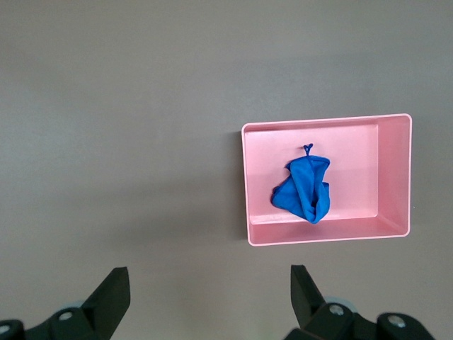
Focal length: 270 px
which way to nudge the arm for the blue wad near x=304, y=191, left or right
right

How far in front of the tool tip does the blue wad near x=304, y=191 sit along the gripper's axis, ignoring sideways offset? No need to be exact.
40 cm

